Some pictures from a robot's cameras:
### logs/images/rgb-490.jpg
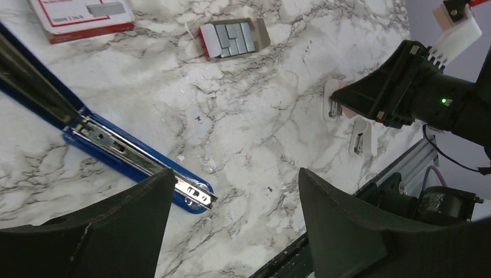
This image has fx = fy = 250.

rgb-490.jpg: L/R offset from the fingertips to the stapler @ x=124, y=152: 9 centimeters left
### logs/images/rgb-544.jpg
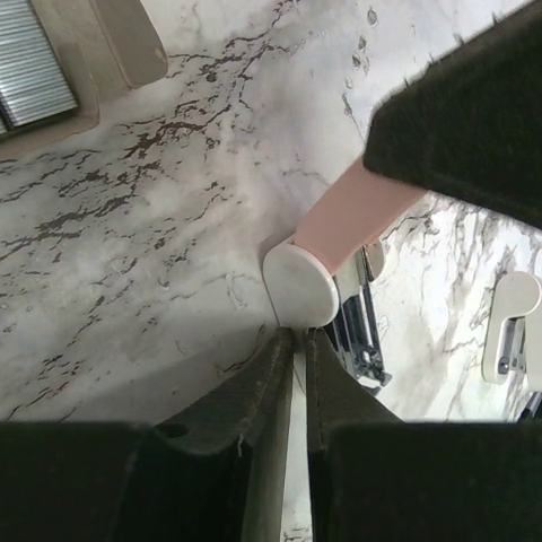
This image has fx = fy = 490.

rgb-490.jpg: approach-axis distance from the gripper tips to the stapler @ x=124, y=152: 5 centimeters
